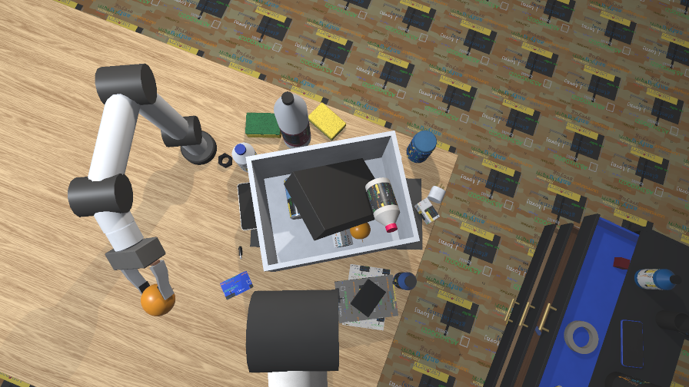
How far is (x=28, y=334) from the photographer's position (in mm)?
1218

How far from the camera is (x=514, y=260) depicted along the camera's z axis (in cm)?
207.9

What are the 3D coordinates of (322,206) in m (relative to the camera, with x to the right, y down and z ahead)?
(-0.055, 0.032, 1.074)

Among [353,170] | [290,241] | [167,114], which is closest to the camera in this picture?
[167,114]

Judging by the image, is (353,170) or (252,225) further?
(252,225)

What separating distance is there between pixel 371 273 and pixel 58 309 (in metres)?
0.916

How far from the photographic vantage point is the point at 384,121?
2.191m

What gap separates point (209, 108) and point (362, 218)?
63.0 centimetres

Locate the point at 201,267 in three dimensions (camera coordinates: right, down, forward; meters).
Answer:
(-0.428, 0.221, 1.268)

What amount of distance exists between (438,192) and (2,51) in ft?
4.811

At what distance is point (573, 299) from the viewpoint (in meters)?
1.612

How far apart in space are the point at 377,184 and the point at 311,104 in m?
0.408

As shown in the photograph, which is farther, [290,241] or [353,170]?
[290,241]

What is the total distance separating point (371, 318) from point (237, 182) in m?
0.578

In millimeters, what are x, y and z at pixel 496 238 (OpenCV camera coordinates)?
(749, 222, 2097)

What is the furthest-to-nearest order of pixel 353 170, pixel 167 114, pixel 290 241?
1. pixel 290 241
2. pixel 353 170
3. pixel 167 114

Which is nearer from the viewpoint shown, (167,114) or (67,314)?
(167,114)

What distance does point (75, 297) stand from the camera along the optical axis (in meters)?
1.241

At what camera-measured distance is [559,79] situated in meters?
2.266

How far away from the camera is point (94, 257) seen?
1.263 m

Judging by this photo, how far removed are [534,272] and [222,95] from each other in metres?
1.486

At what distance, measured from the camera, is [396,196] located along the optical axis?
3.997ft

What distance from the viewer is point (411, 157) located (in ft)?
4.301
